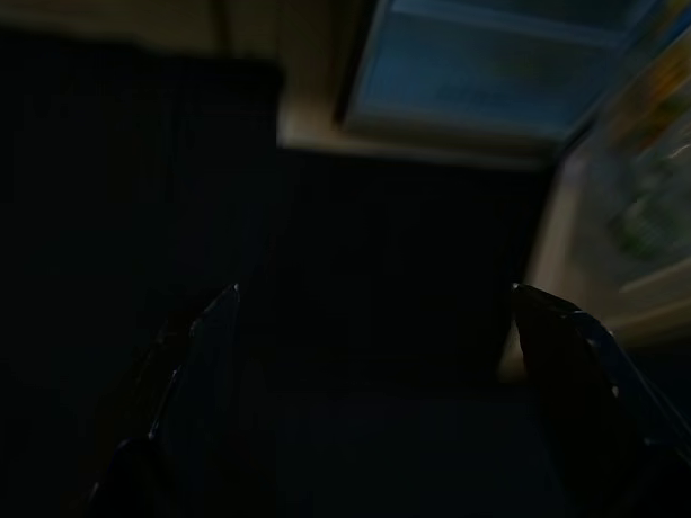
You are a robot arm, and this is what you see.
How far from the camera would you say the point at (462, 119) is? Somewhere near 905 millimetres.
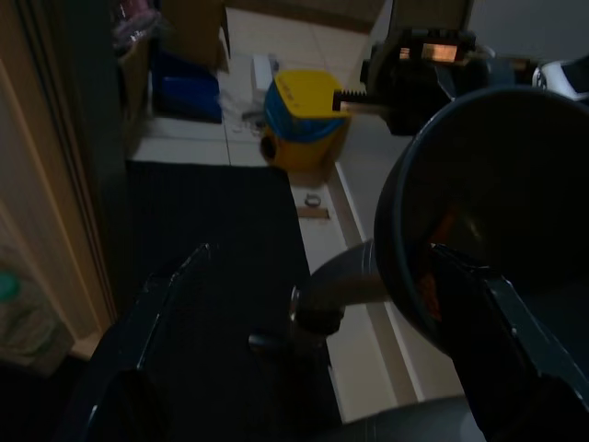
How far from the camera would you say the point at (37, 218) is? Somewhere near 346 millimetres.
